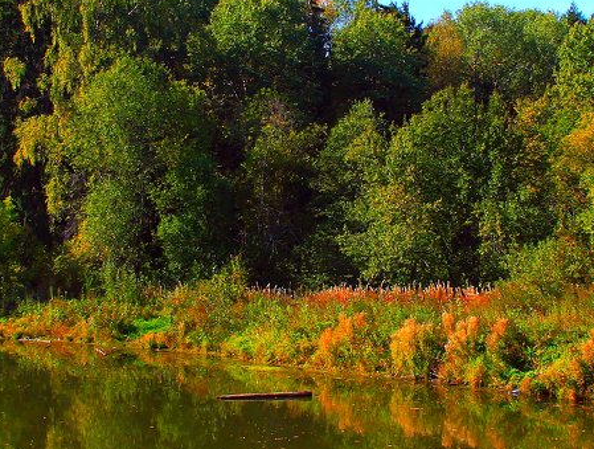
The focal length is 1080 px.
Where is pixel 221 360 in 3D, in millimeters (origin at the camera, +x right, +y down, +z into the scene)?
(-1995, 3630, 28663)

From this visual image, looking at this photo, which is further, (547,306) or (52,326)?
(52,326)

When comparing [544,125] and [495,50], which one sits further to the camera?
[495,50]

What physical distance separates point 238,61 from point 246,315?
2330 cm

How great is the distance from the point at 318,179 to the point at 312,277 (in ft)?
15.4

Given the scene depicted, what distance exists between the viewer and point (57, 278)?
38719 mm

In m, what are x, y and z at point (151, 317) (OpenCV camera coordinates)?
(-4.46, 2.86, 33.32)

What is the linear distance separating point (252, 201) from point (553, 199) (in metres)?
11.5

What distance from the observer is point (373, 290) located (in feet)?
95.1

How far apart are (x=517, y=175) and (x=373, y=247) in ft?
17.6

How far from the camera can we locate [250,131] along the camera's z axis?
147 feet

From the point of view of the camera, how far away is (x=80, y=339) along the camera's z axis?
3331 centimetres

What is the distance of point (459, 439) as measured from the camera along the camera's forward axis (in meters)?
16.3

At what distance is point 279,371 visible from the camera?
26073 millimetres

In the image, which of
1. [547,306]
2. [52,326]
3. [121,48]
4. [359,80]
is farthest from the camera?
[359,80]

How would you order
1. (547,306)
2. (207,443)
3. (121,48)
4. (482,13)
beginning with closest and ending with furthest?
(207,443) < (547,306) < (121,48) < (482,13)

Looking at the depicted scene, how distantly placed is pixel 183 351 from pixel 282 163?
490 inches

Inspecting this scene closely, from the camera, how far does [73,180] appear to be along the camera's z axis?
40.5m

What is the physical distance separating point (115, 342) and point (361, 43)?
27292mm

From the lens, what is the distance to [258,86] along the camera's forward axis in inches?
2045

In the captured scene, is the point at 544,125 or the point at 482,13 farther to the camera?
the point at 482,13

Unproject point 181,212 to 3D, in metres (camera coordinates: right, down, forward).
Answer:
(-3.98, -0.40, 37.81)

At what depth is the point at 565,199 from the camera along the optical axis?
119 feet
